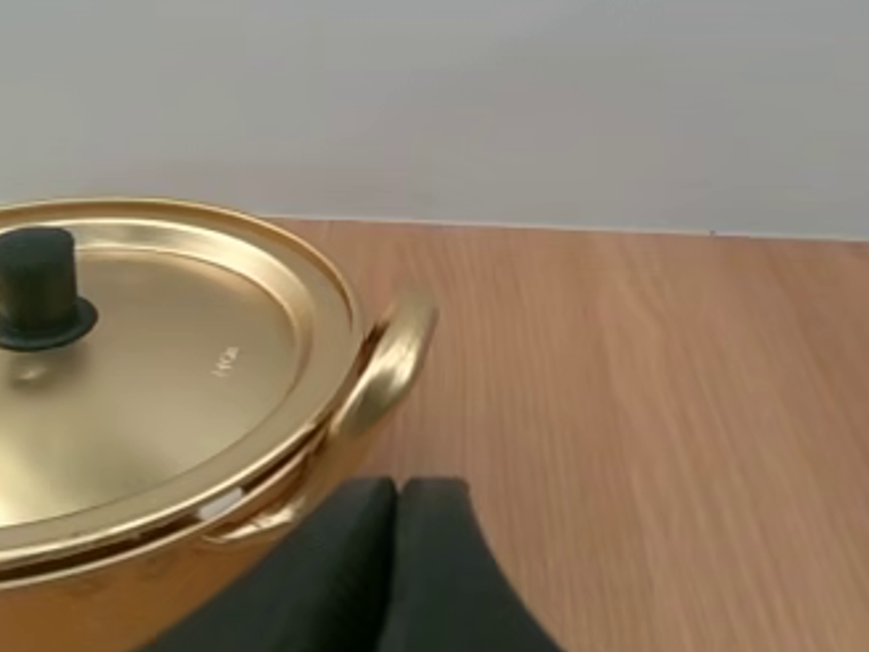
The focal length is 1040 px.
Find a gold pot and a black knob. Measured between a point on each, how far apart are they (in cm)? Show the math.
Gold pot: pixel (19, 626), depth ≈ 22.5 cm
Black knob: pixel (33, 290), depth ≈ 26.0 cm
Offset across the image ≈ 7.4 cm
Depth offset = 26.0 − 22.5 = 3.5 cm
Distance = √(offset across the image² + depth offset²) = √(7.4² + 3.5²) = 8.2 cm
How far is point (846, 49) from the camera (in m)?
0.466
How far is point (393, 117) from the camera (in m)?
0.477
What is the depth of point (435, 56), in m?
0.463
